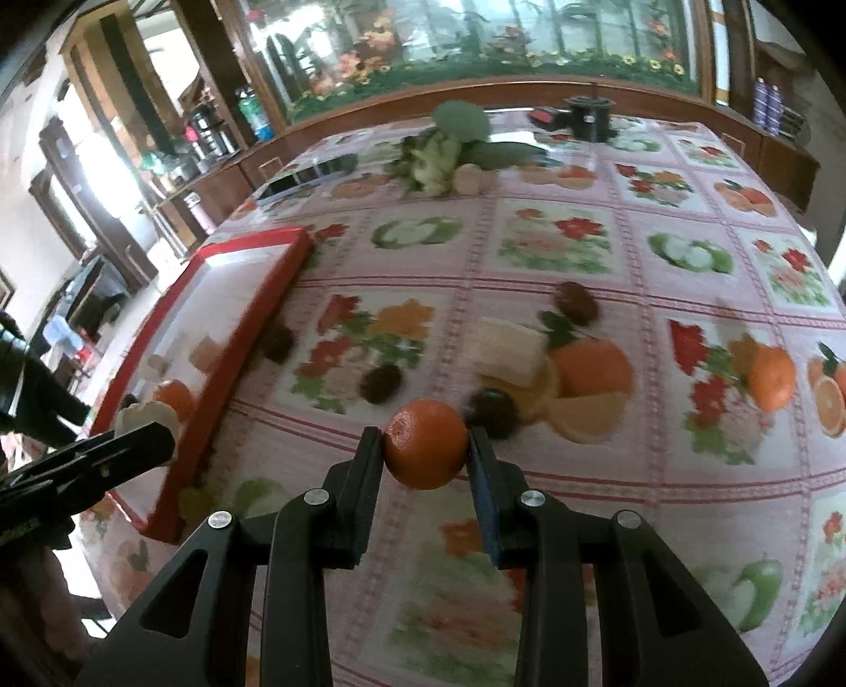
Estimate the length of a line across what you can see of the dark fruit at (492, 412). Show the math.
Real size: about 2.6 cm
Edges: (469, 399), (518, 427)
Apparent size = sqrt((518 - 469)^2 + (427 - 399)^2) = 56 px
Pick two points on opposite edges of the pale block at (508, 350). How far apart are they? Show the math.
Real size: about 2.9 cm
Edges: (501, 379), (516, 323)
Apparent size = sqrt((516 - 501)^2 + (379 - 323)^2) = 58 px
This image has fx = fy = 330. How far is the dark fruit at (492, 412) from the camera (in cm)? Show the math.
Distance from the camera = focal length * real size / apparent size = 330 * 2.6 / 56 = 15.3 cm
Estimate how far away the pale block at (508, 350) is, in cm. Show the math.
Distance from the camera = focal length * real size / apparent size = 330 * 2.9 / 58 = 16.5 cm
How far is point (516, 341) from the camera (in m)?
0.154
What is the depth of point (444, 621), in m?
0.107
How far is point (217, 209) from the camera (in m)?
1.327
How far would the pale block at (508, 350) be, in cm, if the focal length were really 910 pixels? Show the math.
Distance from the camera = focal length * real size / apparent size = 910 * 2.9 / 58 = 45.5 cm
